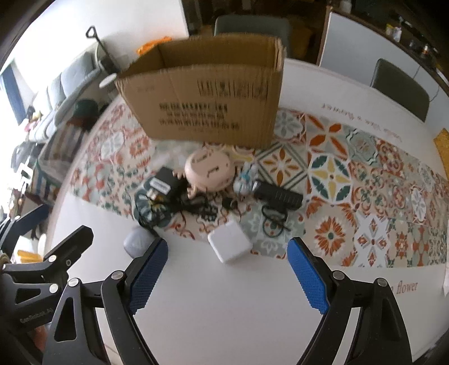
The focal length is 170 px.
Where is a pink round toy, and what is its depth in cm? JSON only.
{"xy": [210, 170], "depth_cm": 23.1}
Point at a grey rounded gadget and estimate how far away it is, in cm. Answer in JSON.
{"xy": [137, 241], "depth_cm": 20.9}
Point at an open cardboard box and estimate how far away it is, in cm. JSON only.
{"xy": [208, 101], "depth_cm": 19.7}
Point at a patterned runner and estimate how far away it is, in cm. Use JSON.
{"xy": [365, 182], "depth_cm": 24.1}
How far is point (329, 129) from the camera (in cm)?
29.3
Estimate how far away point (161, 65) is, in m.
0.264
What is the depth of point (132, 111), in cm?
23.5
